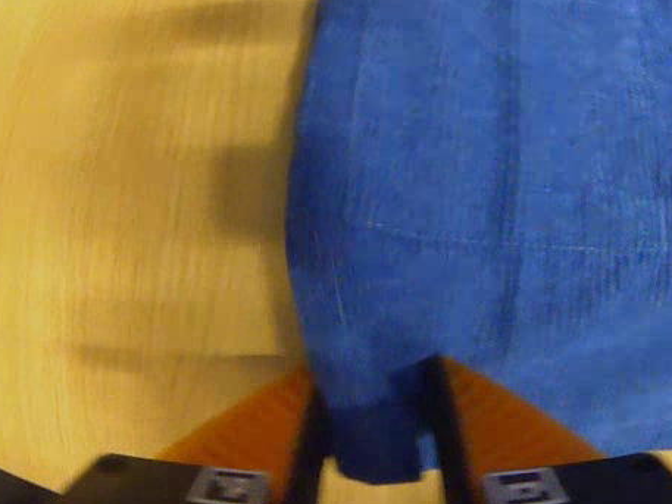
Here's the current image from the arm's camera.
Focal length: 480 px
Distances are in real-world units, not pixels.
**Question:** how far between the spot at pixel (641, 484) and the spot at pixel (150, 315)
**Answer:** ~16 centimeters

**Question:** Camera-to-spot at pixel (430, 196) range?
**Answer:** ~15 centimeters

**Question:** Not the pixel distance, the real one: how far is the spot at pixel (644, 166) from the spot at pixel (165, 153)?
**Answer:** ~18 centimeters

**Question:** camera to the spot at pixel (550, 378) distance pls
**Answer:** ~14 centimeters

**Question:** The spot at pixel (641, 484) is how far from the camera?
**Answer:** ~6 centimeters

